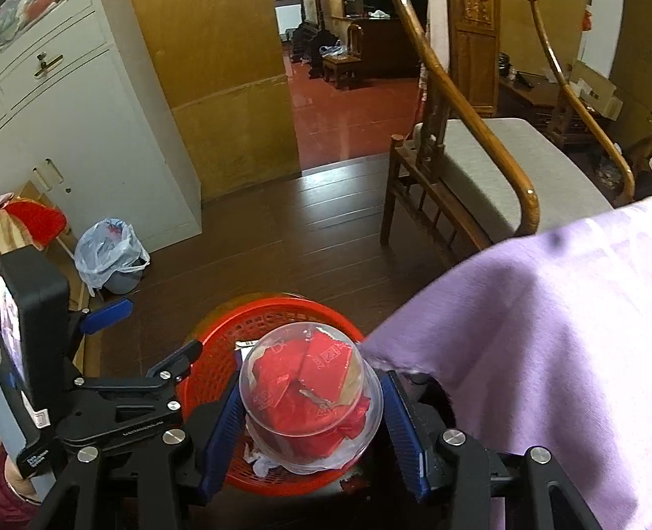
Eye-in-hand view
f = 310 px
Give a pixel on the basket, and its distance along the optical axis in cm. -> (215, 345), 32 cm
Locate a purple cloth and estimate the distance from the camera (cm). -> (564, 360), 10 cm
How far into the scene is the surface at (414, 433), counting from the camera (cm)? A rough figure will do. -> 7
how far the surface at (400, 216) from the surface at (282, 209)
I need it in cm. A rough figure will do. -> 50
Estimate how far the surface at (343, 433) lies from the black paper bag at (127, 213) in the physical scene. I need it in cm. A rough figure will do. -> not in frame
